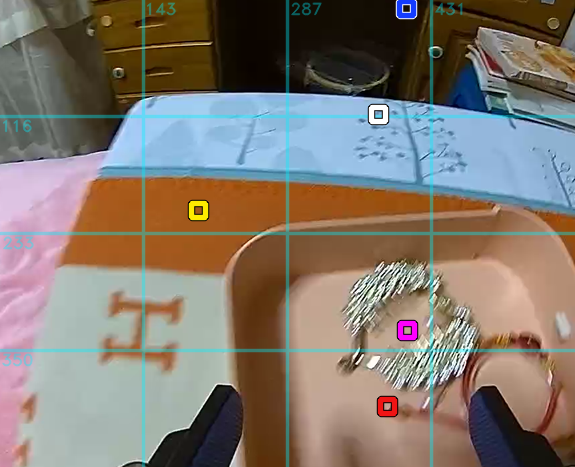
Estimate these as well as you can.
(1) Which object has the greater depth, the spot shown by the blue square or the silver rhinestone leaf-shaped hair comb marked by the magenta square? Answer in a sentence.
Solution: Of the spot shown by the blue square and the silver rhinestone leaf-shaped hair comb marked by the magenta square, the one with the larger depth is the spot shown by the blue square.
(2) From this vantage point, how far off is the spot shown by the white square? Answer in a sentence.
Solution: The z-distance from the camera to the spot shown by the white square is 32.9 centimeters.
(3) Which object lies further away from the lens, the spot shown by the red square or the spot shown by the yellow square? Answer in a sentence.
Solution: Of the spot shown by the red square and the spot shown by the yellow square, the camera is farther from the spot shown by the yellow square.
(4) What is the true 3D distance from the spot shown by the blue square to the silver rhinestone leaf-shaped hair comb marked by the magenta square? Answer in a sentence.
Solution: A string stretched from the spot shown by the blue square to the silver rhinestone leaf-shaped hair comb marked by the magenta square would measure 94.5 centimeters.
